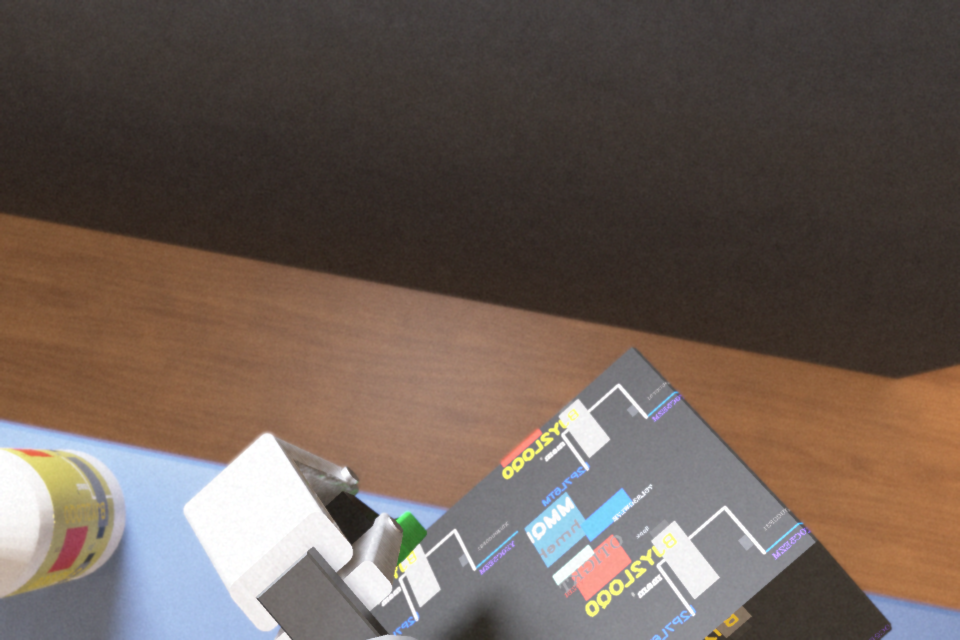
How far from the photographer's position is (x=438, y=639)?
316mm

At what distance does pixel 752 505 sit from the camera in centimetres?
27.9

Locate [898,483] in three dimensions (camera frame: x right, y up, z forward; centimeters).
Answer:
(46.5, -18.2, 134.1)

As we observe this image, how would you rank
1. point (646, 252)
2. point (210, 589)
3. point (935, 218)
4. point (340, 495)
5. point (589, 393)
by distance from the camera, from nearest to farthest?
point (340, 495)
point (589, 393)
point (210, 589)
point (935, 218)
point (646, 252)

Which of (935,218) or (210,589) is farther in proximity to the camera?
(935,218)

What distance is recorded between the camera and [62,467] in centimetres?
50.4

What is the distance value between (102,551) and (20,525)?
8.7cm

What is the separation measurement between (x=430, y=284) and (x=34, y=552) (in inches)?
34.49

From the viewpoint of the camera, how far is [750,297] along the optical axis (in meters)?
1.00

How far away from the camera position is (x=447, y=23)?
488mm

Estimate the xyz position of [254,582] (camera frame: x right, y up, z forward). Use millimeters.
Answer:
(-44, -52, 238)

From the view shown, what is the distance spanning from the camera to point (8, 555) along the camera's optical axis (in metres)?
0.45

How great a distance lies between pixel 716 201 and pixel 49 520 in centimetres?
40.7

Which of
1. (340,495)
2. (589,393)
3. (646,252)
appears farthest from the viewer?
(646,252)

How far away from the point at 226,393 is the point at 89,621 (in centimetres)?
85.2

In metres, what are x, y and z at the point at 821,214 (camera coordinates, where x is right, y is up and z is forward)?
(0.192, 0.059, 0.679)

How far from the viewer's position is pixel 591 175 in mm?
692

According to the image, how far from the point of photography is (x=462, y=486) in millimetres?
1364

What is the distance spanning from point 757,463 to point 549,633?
3.613ft

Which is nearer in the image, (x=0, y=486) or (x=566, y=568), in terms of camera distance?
(x=566, y=568)

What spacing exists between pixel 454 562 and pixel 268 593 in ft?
0.35

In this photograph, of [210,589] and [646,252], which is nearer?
[210,589]

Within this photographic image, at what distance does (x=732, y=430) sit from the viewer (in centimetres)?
135.7
